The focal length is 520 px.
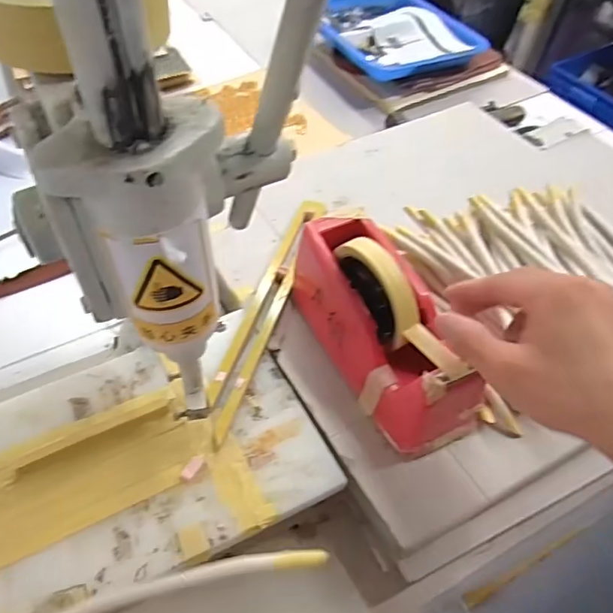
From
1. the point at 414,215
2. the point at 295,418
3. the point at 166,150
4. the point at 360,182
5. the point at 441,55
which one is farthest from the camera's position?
the point at 441,55

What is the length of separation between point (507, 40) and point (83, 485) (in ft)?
7.38

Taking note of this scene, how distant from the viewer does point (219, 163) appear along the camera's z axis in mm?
301

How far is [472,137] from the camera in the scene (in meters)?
0.71

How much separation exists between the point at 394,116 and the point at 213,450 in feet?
1.93

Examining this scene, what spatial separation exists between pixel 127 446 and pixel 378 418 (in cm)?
21.1

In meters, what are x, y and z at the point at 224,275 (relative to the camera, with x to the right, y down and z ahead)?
(-0.087, -0.032, 0.541)

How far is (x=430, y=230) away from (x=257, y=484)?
29.5 cm

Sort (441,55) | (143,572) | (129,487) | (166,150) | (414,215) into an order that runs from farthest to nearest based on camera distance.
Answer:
(441,55), (414,215), (129,487), (143,572), (166,150)

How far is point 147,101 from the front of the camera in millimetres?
211

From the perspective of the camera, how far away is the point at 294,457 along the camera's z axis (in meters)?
0.42

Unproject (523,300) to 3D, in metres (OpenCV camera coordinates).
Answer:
(0.122, -0.003, 0.308)

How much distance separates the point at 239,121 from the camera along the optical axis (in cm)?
80.5

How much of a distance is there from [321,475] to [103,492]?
0.575 ft

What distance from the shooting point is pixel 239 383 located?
442 mm

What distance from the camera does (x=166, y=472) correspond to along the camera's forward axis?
402 mm

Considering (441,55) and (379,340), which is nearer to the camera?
(379,340)

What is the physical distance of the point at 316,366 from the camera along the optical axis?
0.47 meters

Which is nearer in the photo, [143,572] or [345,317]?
[143,572]

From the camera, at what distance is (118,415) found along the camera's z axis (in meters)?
0.43

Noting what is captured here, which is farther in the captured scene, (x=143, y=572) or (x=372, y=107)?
(x=372, y=107)

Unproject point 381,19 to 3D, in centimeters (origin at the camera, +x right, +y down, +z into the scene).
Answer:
(12.1, -47.3, 90.8)

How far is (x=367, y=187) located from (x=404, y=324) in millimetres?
295
